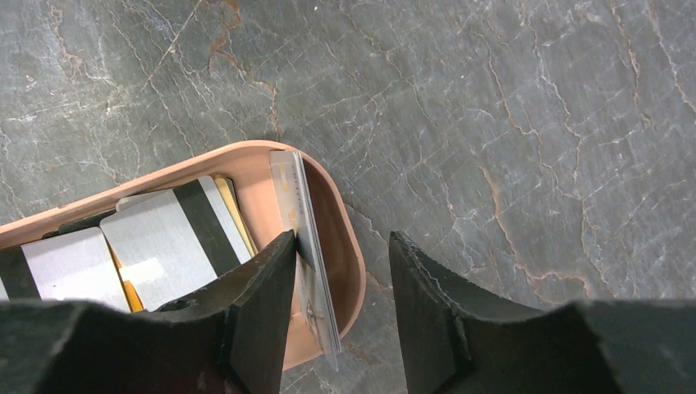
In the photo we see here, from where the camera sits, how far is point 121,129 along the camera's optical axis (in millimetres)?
182

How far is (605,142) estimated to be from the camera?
226 millimetres

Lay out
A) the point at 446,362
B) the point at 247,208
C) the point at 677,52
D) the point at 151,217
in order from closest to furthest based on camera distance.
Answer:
the point at 446,362 → the point at 151,217 → the point at 247,208 → the point at 677,52

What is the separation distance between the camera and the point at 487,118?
21.3cm

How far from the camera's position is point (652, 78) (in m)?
0.229

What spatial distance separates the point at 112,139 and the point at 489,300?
192 millimetres

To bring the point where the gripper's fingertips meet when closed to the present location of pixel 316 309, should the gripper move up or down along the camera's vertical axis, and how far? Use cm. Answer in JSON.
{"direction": "down", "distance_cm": 2.9}

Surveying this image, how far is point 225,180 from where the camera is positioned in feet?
0.582

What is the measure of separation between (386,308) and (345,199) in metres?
0.069

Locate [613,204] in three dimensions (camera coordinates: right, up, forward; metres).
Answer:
(0.174, -0.004, 0.229)

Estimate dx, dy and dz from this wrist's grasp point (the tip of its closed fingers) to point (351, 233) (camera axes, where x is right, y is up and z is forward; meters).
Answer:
(0.004, 0.001, 0.009)

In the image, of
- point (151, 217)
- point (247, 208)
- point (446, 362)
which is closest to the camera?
point (446, 362)

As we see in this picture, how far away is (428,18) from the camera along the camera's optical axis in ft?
0.669

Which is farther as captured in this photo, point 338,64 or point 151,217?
point 338,64

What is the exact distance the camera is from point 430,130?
0.208 metres

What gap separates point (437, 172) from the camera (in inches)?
8.26

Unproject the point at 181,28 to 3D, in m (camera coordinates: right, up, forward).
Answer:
(-0.086, 0.089, 0.184)

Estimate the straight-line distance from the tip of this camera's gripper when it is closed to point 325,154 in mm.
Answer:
65

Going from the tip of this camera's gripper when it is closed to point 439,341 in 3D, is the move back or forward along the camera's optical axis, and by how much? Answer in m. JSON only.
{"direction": "back", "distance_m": 0.084}

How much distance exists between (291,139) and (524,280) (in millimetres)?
168

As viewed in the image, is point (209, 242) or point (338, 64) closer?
point (209, 242)

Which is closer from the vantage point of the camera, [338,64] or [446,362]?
[446,362]

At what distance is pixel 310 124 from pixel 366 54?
51mm

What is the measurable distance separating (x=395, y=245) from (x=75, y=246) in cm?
15.4

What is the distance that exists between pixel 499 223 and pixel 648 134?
0.393 ft

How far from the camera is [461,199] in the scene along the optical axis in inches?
8.38

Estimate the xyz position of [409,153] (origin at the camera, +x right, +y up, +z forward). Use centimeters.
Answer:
(3.7, 2.6, 20.7)
